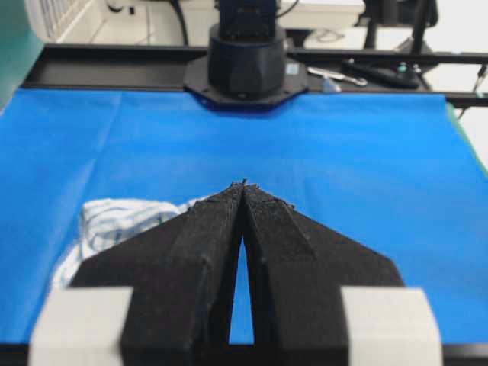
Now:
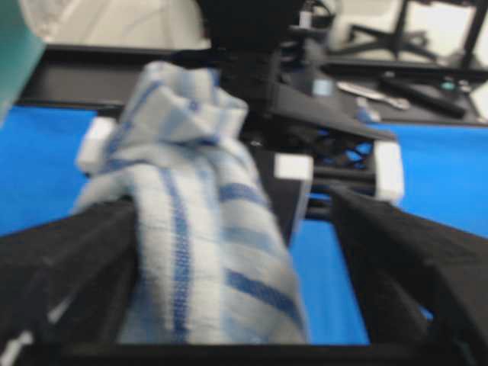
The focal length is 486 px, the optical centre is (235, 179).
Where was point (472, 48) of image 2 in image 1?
[421, 36]
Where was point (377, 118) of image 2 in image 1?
[338, 89]
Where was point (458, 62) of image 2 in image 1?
[409, 48]
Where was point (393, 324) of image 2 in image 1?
on the gripper
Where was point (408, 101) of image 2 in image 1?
[367, 79]
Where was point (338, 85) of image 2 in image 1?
[307, 69]
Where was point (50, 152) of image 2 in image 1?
[54, 121]
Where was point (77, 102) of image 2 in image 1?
[75, 85]
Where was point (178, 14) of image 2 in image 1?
[163, 34]
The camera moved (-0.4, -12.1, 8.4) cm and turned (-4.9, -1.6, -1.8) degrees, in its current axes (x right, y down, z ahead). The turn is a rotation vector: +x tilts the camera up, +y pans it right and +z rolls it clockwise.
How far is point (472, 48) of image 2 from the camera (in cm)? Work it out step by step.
In image 1: (421, 36)
Lens distortion: small
Without the rotation = (421, 36) rotated by (4.9, 1.6, 1.8) degrees = (448, -6)
Disparity in y = -6 - 48 = -54 px
Pixels from centre = -6 - 179 = -185 px
Depth = (focal length * move down - pixels from centre * move ahead) / disparity = (486 * (-12.1) - (-185) * 8.4) / (-54) = (-5880.6 - (-1554)) / (-54) = -4326.6 / (-54) = 80.1 cm
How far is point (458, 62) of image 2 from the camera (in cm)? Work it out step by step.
In image 1: (409, 48)
Lens distortion: small
Without the rotation = (409, 48) rotated by (4.9, 1.6, 1.8) degrees = (434, 7)
Disparity in y = 7 - 62 = -55 px
Pixels from centre = 7 - 179 = -172 px
Depth = (focal length * move down - pixels from centre * move ahead) / disparity = (486 * (-12.1) - (-172) * 8.4) / (-55) = (-5880.6 - (-1444.8)) / (-55) = -4435.8 / (-55) = 80.7 cm
